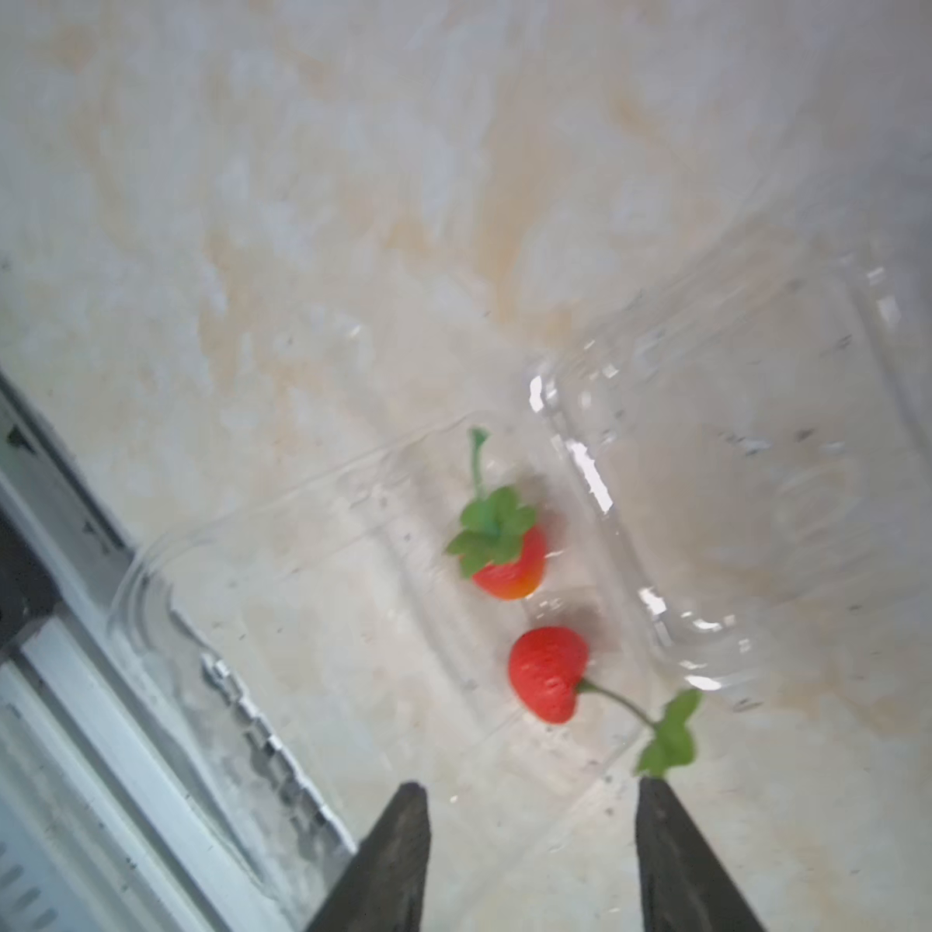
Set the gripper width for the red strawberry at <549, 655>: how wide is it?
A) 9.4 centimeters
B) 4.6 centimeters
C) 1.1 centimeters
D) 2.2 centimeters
D
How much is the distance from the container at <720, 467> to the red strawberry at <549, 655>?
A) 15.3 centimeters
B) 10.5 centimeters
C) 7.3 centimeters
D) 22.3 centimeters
C
